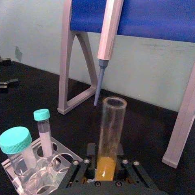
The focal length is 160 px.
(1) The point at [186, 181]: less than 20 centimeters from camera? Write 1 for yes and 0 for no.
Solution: 0
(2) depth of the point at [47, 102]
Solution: It's about 47.5 centimeters away.
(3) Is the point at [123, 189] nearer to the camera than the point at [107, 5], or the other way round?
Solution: It's the point at [123, 189].
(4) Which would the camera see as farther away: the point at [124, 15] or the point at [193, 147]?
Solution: Looks like the point at [193, 147].
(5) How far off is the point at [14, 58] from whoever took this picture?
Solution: Roughly 81.5 centimeters.
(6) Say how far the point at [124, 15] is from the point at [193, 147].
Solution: Approximately 28.4 centimeters.
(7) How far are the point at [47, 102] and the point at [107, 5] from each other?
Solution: approx 31.9 centimeters
